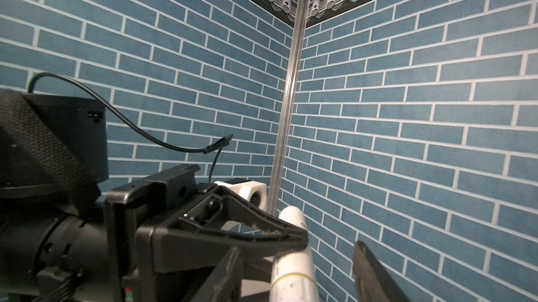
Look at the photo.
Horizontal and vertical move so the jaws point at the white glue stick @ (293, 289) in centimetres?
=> Go 0.0 centimetres to the right and 1.6 centimetres down.
